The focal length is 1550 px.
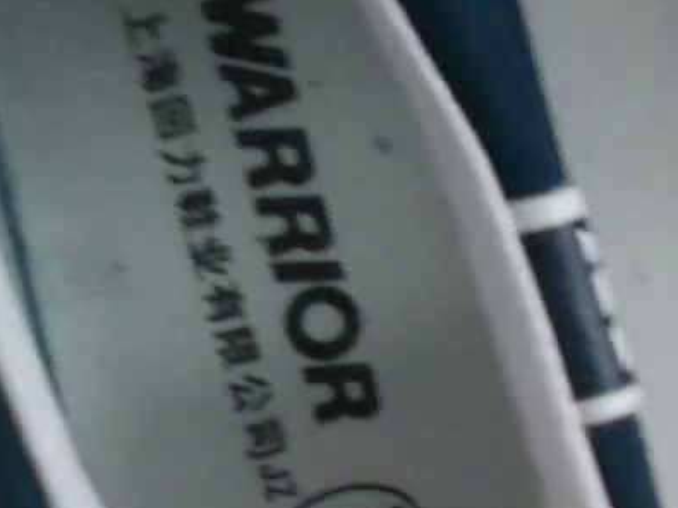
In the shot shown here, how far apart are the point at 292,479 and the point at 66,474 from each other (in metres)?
0.047

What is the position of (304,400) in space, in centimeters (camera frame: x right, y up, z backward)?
(-0.4, -1.7, -17.7)

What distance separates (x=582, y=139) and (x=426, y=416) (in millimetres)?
49

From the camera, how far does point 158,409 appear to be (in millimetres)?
175

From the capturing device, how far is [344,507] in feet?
0.585

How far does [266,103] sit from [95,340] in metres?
0.033

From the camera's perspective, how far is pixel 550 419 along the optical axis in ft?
0.459

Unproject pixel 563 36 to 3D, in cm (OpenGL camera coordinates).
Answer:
(2.8, 2.8, -20.5)

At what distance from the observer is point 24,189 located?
0.564ft

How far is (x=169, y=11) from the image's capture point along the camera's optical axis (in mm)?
169

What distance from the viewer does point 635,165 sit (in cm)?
21.0

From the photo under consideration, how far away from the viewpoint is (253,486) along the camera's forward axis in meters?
0.177

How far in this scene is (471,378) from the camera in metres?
0.179

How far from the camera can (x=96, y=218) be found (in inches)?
6.79

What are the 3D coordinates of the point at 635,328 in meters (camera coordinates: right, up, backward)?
(0.038, -0.010, -0.213)
